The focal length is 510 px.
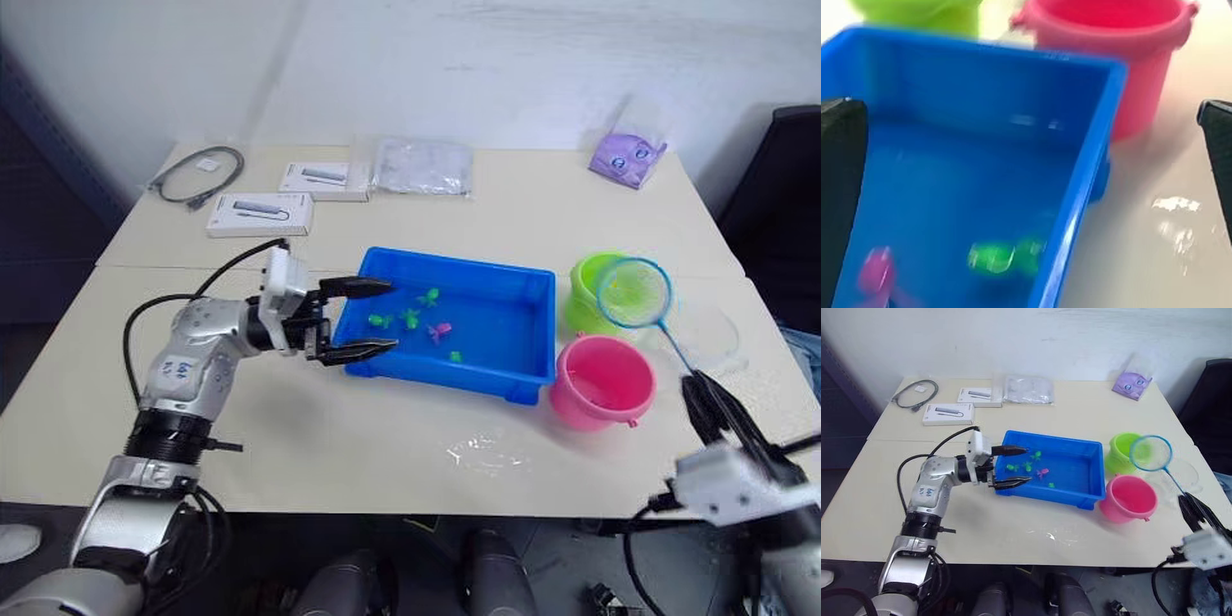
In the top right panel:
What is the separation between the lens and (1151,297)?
0.255m

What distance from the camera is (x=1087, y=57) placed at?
0.299m

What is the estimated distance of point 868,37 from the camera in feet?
1.090

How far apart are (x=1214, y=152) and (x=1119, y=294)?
172 millimetres

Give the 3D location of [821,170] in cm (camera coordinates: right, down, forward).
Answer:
(-2.9, 0.2, 6.9)

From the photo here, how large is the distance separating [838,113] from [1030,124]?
0.831 ft

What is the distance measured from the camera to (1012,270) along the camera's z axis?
0.249m

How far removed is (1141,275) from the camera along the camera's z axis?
0.265 metres

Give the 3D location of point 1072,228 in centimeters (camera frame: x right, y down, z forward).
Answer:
(1.7, 2.9, 19.7)

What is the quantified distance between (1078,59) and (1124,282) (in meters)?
0.129

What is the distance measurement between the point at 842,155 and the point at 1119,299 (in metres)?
0.201

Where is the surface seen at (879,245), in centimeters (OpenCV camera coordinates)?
(-7.6, 4.7, 25.6)

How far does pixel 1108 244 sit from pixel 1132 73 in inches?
4.25

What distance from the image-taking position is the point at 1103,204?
0.307 meters

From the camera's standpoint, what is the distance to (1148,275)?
0.265 metres

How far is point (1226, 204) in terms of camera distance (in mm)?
93

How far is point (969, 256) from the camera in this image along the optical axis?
0.254 metres
